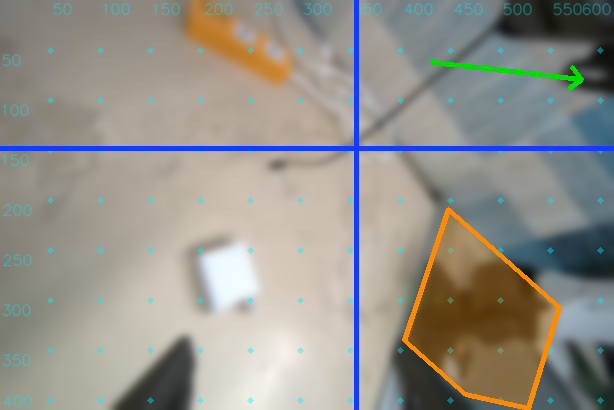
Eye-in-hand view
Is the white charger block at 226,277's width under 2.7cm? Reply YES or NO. NO.
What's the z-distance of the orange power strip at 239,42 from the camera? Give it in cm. 38.7cm.
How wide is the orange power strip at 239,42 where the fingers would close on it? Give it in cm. 5.9cm.
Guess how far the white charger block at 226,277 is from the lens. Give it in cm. 25.5cm.
